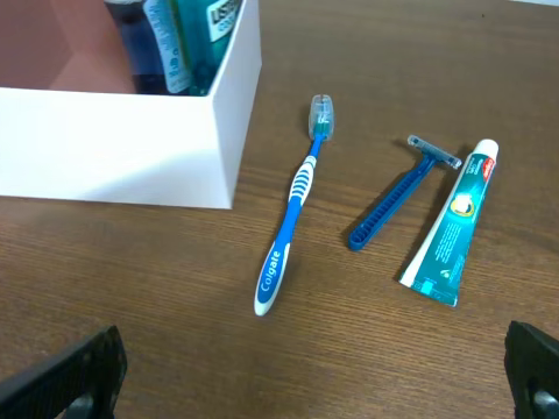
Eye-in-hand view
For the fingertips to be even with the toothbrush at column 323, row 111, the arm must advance 24 centimeters.
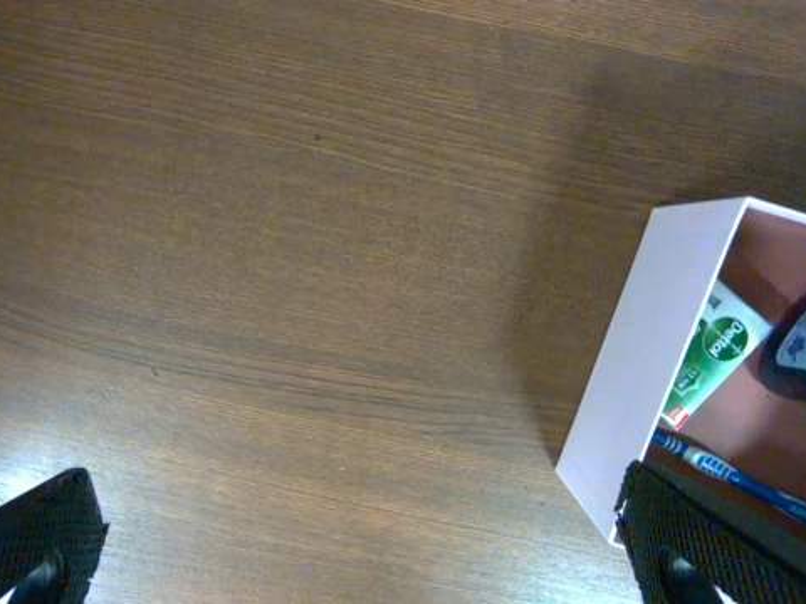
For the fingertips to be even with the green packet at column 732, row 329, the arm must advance 22 centimeters.
